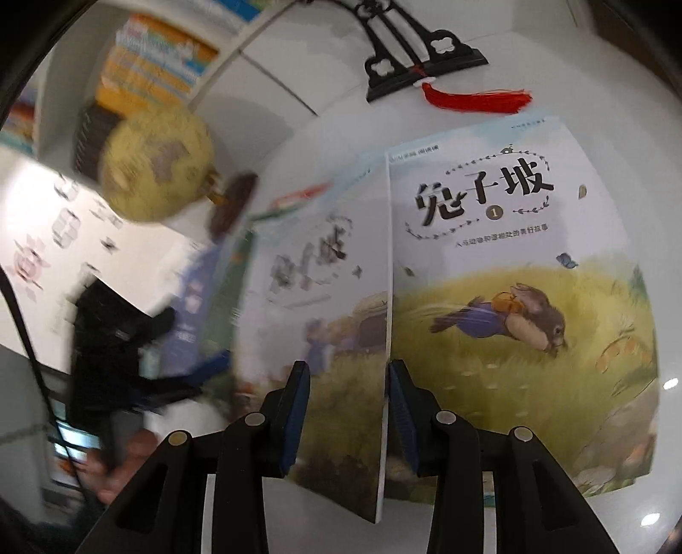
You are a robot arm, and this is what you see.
(1) Distance of the spot at pixel [246, 91] from the lens? Use inches.
Solution: 11.2
(2) What's the 3D distance the spot at pixel [270, 100] to the spot at pixel [503, 309]? Use inches.
Solution: 16.5
(3) Depth to the spot at pixel [503, 309], please. Use inches.
Solution: 4.2
(4) Which lies at a shorter distance from the camera: the spot at pixel [447, 194] or the spot at pixel [270, 100]?
Solution: spot at pixel [447, 194]
